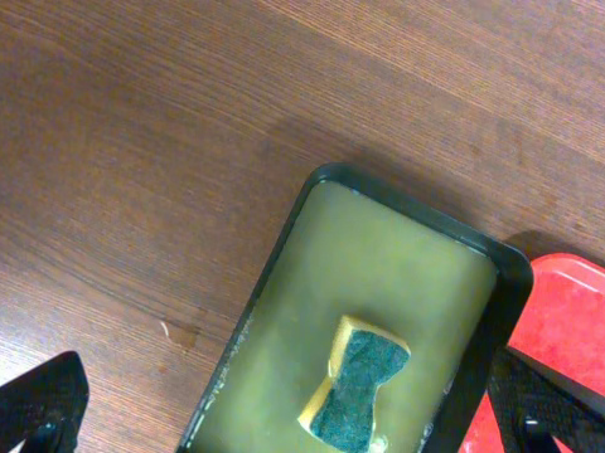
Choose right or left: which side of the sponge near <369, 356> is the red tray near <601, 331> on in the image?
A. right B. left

A

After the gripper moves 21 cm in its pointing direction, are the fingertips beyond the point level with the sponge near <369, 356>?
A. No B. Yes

B

